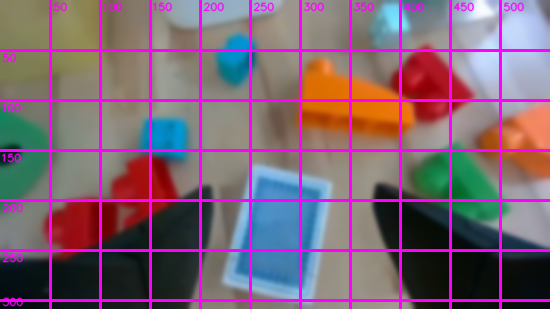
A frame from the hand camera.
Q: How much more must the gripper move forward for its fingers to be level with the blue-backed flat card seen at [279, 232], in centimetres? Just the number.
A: 7.9
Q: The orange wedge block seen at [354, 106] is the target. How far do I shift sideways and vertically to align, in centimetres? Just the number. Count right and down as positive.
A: +5.5, -1.1
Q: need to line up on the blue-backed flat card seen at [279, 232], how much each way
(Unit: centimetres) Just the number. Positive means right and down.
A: -0.6, +7.3
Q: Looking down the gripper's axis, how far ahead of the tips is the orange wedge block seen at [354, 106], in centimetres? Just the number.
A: 13.2
